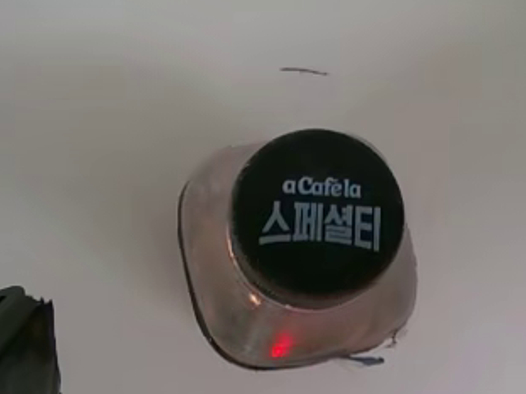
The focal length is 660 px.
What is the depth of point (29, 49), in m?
0.305
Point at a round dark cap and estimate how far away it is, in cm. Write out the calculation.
Location: (318, 203)
Edge pixels: (232, 214), (403, 214)
Size in the image = 403 − 232 = 171 px
Physical size ≈ 3.8 cm
Distance from the camera = focal length × physical size ÷ size in the image = 660 × 3.8 ÷ 171 = 14.7 cm
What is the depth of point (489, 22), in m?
0.342
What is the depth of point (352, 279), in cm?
14.4
